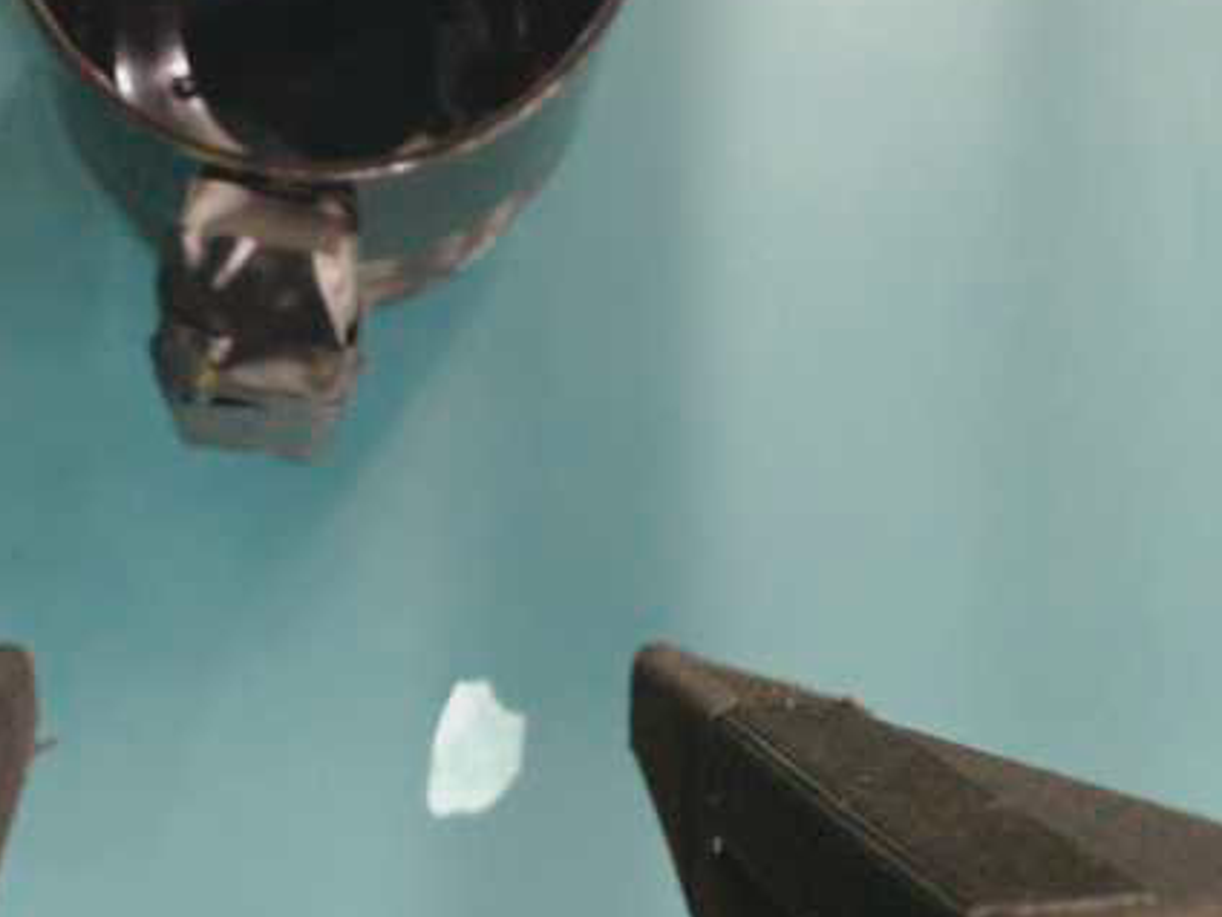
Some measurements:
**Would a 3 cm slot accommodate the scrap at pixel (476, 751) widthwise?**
yes

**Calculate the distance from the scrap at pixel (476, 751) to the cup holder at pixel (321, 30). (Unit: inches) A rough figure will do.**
4 in

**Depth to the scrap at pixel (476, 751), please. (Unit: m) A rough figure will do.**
0.25 m

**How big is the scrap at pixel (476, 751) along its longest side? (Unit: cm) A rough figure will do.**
2 cm

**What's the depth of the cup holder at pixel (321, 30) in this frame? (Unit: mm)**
255 mm

